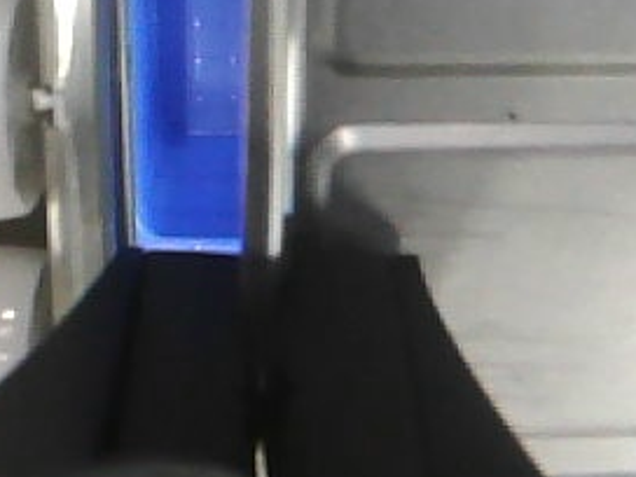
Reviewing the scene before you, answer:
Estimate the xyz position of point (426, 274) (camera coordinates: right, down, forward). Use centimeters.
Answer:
(1.2, 0.4, 13.3)

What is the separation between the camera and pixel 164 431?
0.087m

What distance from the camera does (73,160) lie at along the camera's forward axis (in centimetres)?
15.0

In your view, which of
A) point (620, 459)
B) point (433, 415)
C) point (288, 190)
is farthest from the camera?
point (620, 459)

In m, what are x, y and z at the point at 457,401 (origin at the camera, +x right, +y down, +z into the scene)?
(0.010, 0.012, 0.091)

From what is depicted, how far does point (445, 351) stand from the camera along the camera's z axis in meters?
0.099

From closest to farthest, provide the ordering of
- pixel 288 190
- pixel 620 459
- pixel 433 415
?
pixel 433 415
pixel 288 190
pixel 620 459

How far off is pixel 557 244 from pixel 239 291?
1.70 inches

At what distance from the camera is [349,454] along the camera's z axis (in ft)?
0.272

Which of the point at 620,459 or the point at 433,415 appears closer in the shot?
the point at 433,415

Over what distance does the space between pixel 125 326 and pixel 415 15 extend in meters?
0.044

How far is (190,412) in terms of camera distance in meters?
0.089

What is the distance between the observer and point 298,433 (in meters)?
0.085

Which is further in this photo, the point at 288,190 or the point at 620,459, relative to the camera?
the point at 620,459

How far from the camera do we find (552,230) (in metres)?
0.132

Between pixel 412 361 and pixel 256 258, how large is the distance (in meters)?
0.022

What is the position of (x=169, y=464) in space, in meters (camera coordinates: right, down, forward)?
(-0.010, 0.015, 0.082)

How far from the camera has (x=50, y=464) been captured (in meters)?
0.076

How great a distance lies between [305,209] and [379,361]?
0.088 ft

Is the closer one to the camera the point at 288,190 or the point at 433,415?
the point at 433,415

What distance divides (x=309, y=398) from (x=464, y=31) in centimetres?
4.7

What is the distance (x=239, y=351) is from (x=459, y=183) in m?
0.039

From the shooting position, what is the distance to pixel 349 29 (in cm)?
11.6
